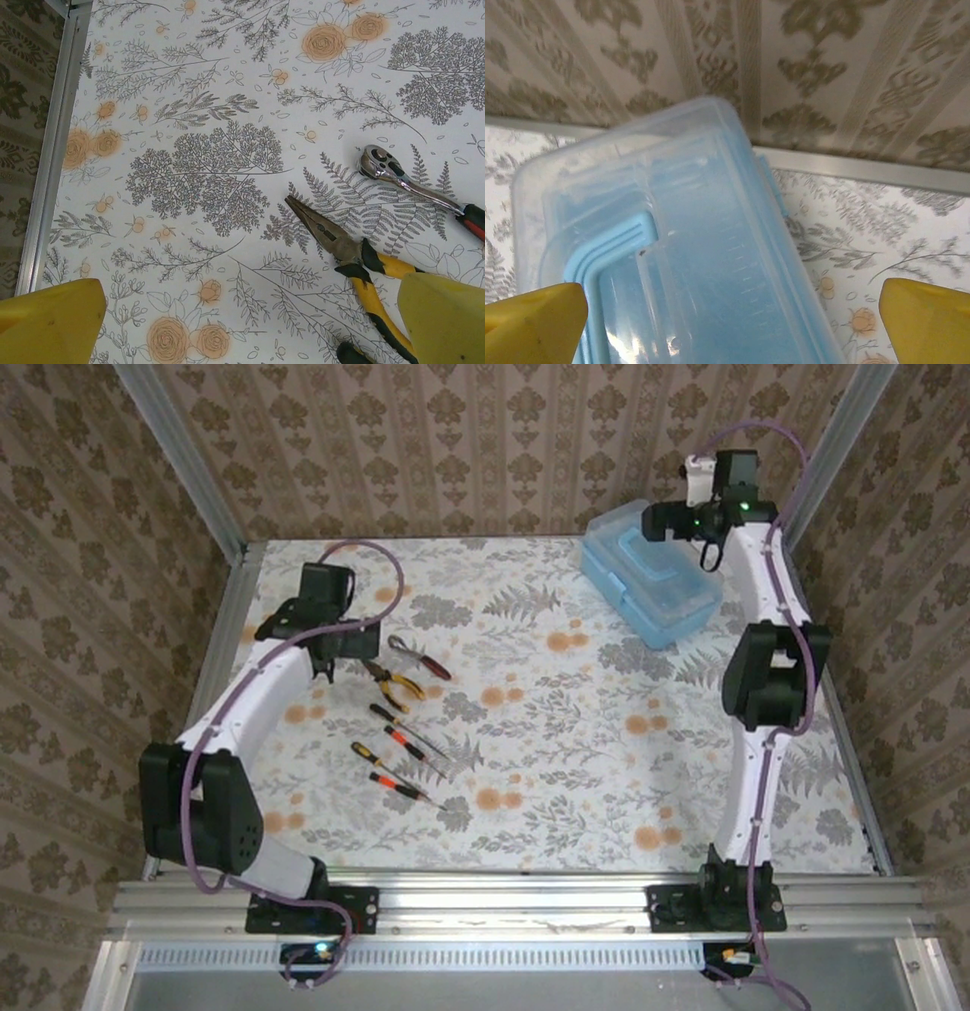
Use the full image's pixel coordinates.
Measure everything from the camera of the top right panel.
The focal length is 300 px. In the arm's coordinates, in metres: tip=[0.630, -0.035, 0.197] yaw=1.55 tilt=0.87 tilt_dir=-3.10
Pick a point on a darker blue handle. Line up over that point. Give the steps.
Darker blue handle: at (598, 303)
Where the gripper would land: (747, 309)
Offset right in the picture ≈ -0.071 m
Offset up in the picture ≈ 0.001 m
Picture right, in the arm's axes = (cos(yaw), sin(yaw)) = (cos(1.55), sin(1.55)) = (0.021, 1.000)
Picture up, in the arm's axes = (-sin(yaw), cos(yaw)) = (-1.000, 0.021)
Move = offset right · picture right + offset up · picture up = -0.071 · (0.021, 1.000) + 0.001 · (-1.000, 0.021) = (-0.002, -0.071) m
Goal = tip + move = (0.630, -0.035) + (-0.002, -0.071) = (0.628, -0.106) m
Length of the move = √((-0.002)² + (-0.071)²) = 0.071 m
Lined up already (within 0.02 m)? 0.071 ≥ 0.02, so no
